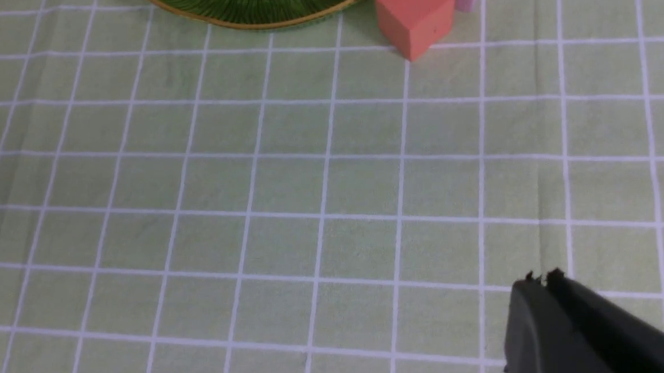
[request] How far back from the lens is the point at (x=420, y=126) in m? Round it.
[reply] Roughly 0.33 m.
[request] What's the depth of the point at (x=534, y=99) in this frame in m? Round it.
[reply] It's about 0.32 m away.
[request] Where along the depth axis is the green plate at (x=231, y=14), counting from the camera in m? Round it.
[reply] Approximately 0.36 m.
